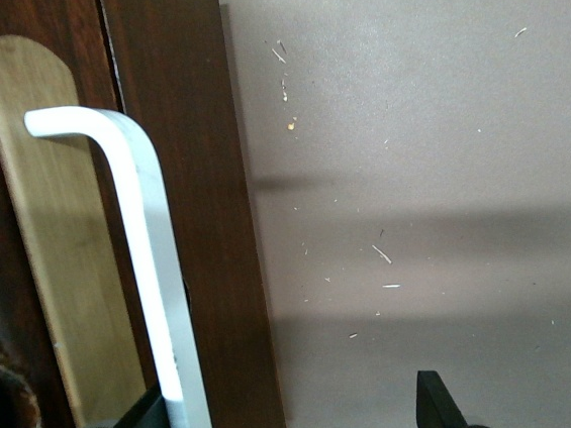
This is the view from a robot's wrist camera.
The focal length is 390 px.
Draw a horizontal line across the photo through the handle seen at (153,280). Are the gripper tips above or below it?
The gripper tips appear below the handle seen at (153,280) in the photo.
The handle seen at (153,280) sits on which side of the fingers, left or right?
Pretty sure it's left.
